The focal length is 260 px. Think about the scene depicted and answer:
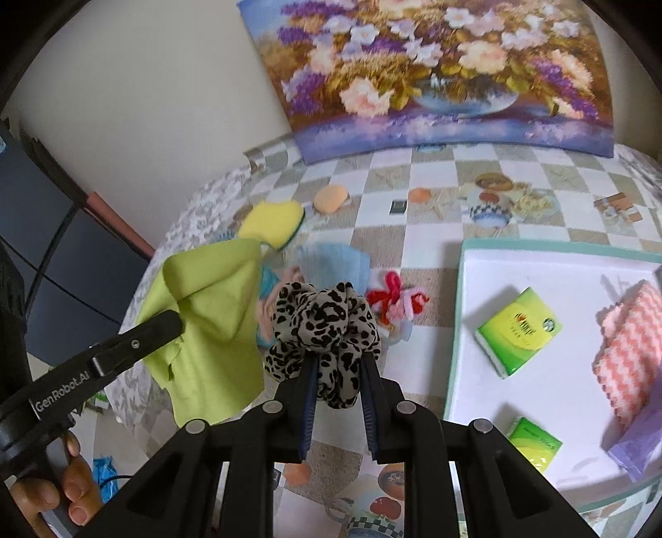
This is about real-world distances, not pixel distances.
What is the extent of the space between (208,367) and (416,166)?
0.355 m

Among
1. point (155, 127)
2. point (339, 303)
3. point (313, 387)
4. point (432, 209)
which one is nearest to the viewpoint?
point (313, 387)

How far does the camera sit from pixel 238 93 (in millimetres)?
419

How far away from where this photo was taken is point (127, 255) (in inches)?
44.38

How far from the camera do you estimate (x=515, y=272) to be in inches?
7.78

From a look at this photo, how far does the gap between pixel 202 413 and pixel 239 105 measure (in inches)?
24.36

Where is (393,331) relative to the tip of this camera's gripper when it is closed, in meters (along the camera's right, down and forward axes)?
(0.052, 0.000, 0.100)

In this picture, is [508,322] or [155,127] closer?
[508,322]

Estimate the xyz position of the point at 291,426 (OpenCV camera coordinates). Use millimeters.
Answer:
(-14, 44, 73)

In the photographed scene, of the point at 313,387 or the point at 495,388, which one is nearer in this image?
the point at 313,387

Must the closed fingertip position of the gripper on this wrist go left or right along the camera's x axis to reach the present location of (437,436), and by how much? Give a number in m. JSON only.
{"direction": "right", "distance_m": 0.029}

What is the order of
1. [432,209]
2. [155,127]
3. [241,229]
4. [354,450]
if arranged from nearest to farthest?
[354,450]
[432,209]
[241,229]
[155,127]

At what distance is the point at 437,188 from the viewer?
0.948 feet

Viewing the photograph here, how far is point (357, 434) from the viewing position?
194mm

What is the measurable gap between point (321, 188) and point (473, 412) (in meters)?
0.367

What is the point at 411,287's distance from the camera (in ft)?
0.795

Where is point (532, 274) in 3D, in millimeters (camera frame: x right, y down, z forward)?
(187, -16, 189)

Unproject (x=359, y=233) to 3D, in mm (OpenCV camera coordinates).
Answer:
(30, -71, 305)

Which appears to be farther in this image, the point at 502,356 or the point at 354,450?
the point at 354,450

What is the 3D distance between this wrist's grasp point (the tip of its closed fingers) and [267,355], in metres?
0.039

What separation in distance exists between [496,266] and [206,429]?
25.3 centimetres

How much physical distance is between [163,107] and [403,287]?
30.73 inches

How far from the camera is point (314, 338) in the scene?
11.0 cm

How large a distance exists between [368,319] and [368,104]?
368 mm

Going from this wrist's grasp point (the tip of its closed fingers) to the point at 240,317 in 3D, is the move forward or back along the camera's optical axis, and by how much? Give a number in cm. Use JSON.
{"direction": "forward", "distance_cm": 6.1}

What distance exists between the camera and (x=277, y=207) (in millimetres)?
354

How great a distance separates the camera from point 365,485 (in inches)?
6.59
